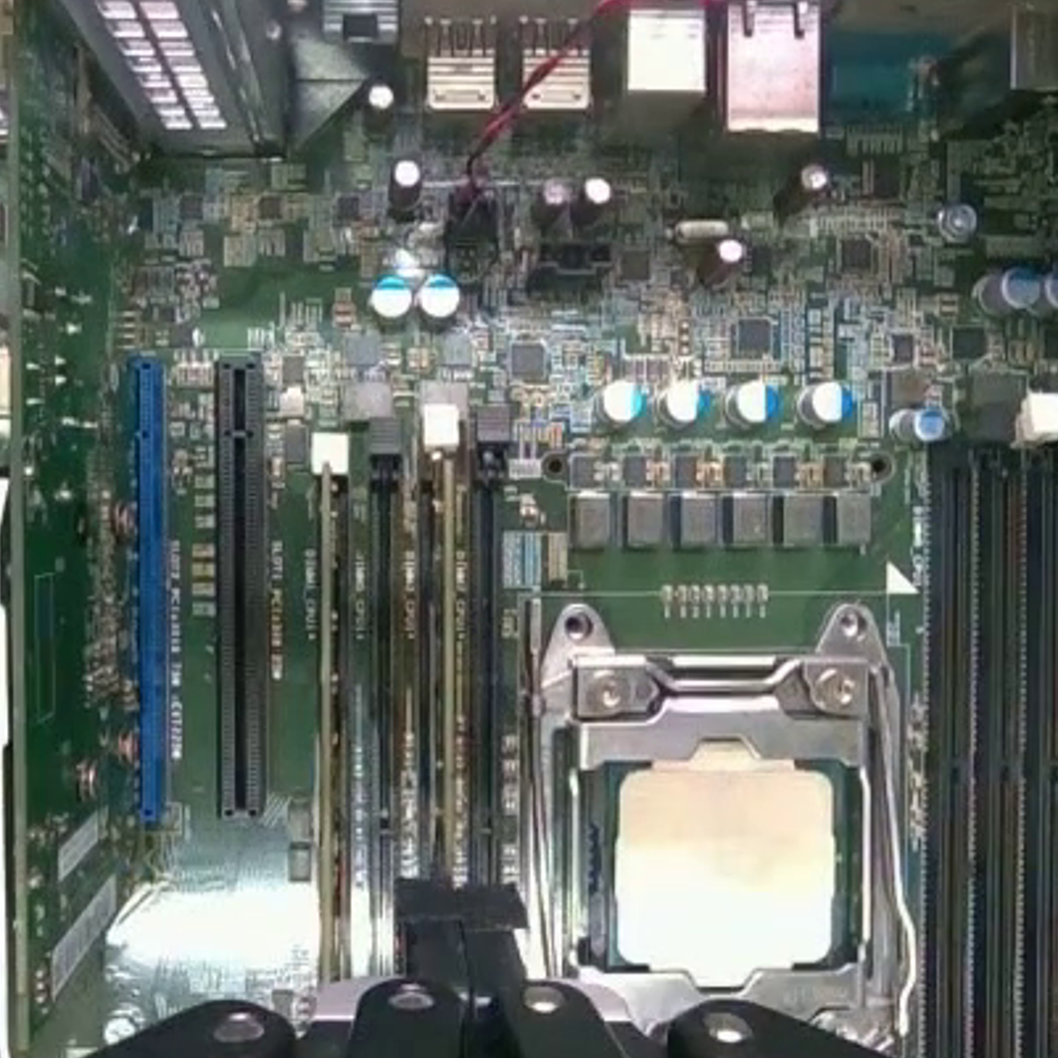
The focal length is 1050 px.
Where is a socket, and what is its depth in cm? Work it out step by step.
Position in the image: (724, 829)
Endpoints: (547, 819), (898, 819)
Span in pixels = 898 - 547 = 351 px
Actual span ≈ 7.1 cm
Depth = focal length * actual span / span in pixels = 1050 * 7.1 / 351 = 21.2 cm
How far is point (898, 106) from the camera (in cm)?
21.0
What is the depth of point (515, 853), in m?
0.212
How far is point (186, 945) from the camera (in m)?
0.213
